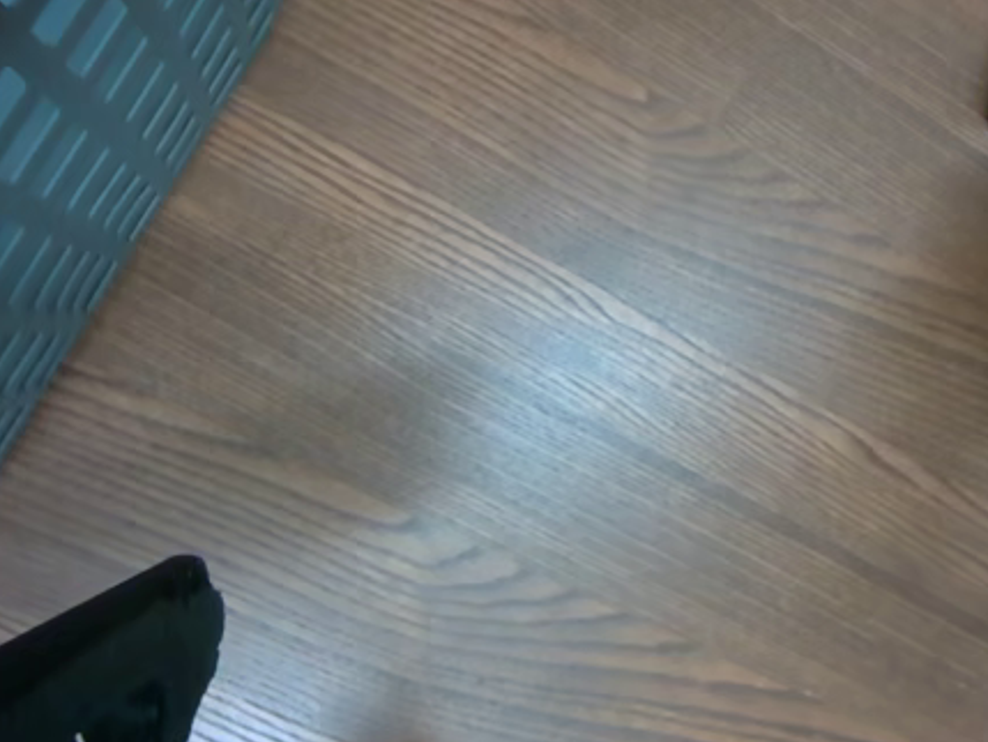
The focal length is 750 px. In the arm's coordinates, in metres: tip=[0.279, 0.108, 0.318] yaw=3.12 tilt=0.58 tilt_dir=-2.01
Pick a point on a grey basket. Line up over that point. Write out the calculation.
Grey basket: at (54, 38)
Going straight down, the gripper lands at: (427, 437)
Gap right in the image ≈ -0.110 m
Gap up in the image ≈ 0.117 m
Image right, in the arm's axes = (cos(yaw), sin(yaw)) = (cos(3.12), sin(3.12)) = (-1.000, 0.022)
Image up, in the arm's axes = (-sin(yaw), cos(yaw)) = (-0.022, -1.000)
Move = gap right × image right + gap up × image up = -0.110 × (-1.000, 0.022) + 0.117 × (-0.022, -1.000) = (0.107, -0.119) m
New position = tip + move = (0.279, 0.108) + (0.107, -0.119) = (0.386, -0.011) m
Length of the move = √(0.107² + (-0.119)²) = 0.160 m
Already lined up (within 0.02 m)? 0.160 ≥ 0.02, so no
